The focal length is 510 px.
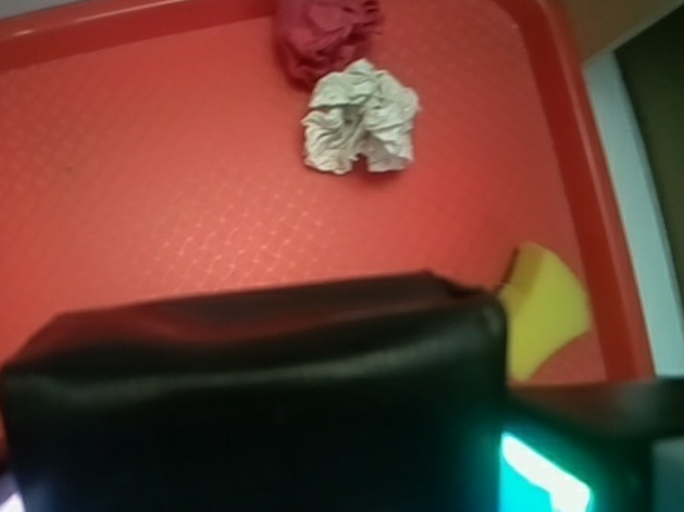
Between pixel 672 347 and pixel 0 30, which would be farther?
pixel 672 347

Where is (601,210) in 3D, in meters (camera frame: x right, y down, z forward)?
(0.131, -0.023, 0.272)

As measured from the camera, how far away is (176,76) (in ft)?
0.808

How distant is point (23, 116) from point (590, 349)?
31.0cm

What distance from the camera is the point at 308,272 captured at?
0.251 m

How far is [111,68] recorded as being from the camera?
0.240m

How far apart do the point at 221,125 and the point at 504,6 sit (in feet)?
0.541

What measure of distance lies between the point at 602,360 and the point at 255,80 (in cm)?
23.0

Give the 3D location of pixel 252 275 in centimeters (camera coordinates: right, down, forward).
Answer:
(-4.3, 0.9, 24.4)

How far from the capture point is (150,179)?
9.40 inches

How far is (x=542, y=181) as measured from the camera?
0.282m

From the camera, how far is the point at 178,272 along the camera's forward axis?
23.7cm

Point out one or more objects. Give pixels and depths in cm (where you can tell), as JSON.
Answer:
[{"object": "red tray", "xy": [33, 207], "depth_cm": 22.6}, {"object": "black box", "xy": [257, 435]}]

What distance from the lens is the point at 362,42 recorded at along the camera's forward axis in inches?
9.77

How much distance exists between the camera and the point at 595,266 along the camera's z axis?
27.7 centimetres

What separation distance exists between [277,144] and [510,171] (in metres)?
0.122
